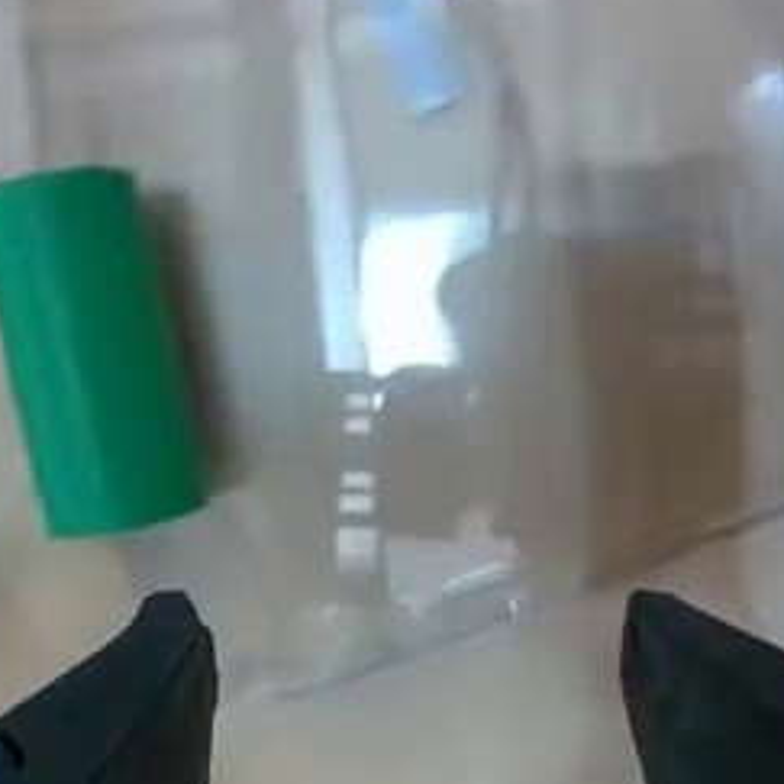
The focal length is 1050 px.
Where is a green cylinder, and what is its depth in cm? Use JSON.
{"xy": [91, 350], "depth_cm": 17.4}
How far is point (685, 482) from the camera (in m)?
0.186
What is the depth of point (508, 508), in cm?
19.3
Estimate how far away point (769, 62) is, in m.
0.173
